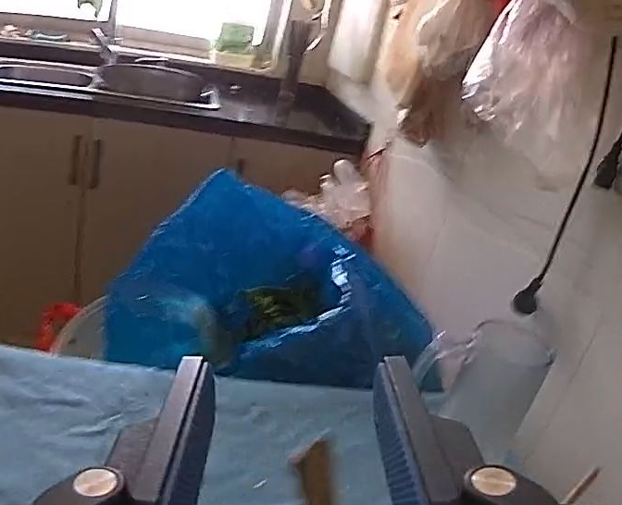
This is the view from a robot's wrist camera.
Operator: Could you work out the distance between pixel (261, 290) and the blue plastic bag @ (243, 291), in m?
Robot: 0.03 meters.
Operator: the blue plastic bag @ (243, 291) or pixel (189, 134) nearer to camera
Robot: The blue plastic bag @ (243, 291).
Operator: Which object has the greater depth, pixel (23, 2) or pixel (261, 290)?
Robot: Pixel (23, 2).
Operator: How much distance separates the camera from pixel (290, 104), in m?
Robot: 1.75 meters.
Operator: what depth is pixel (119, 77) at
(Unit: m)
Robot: 1.47 meters.
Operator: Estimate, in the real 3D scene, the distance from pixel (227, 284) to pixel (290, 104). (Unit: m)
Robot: 1.05 meters.
